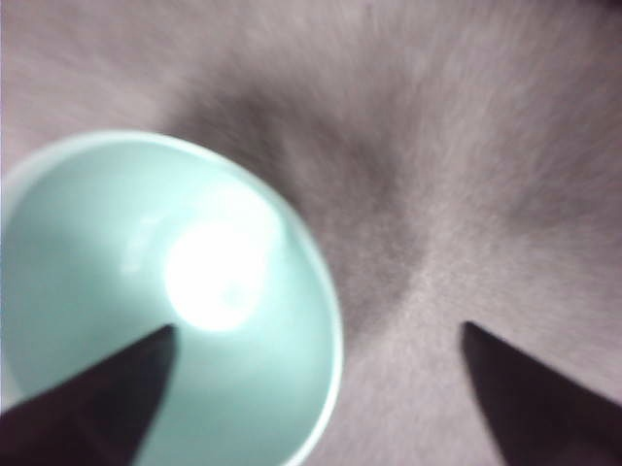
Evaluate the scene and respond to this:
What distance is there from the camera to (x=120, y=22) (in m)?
0.170

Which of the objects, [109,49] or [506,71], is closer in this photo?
[506,71]

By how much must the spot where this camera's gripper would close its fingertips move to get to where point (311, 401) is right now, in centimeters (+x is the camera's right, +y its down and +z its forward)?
(-0.3, 2.5, 1.9)

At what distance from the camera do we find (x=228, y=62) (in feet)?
0.545

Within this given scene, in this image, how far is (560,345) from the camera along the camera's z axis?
0.164 metres

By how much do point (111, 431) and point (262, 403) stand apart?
2.87 inches

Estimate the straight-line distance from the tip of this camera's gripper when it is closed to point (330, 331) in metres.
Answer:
0.027

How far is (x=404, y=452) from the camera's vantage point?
0.184m

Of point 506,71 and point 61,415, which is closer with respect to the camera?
point 61,415

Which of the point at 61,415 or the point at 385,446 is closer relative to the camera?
the point at 61,415

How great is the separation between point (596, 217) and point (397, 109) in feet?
0.259

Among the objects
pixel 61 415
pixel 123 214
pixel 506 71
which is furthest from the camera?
pixel 123 214

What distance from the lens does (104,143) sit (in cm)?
13.1

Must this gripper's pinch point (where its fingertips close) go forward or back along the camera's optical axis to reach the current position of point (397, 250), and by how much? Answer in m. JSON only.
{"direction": "forward", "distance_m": 0.046}

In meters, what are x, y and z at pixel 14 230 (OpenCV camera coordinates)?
(-0.104, 0.000, 0.150)

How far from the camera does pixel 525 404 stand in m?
0.091

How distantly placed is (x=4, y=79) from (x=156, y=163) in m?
0.095

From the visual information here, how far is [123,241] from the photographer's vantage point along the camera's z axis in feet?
0.581

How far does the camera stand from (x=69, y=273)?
168mm

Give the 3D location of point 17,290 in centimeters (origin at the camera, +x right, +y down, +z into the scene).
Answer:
(-10.7, 2.1, 15.6)

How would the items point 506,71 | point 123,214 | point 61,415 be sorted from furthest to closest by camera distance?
point 123,214 > point 506,71 > point 61,415

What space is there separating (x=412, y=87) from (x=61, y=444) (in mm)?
142

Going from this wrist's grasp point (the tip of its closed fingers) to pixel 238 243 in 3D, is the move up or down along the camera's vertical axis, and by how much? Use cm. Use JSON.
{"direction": "up", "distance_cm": 2.5}

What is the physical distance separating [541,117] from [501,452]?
0.354ft

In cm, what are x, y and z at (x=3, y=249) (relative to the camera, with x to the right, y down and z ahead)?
(-11.0, 0.6, 15.3)

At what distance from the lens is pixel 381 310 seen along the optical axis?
0.174m

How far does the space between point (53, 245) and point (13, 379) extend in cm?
4.9
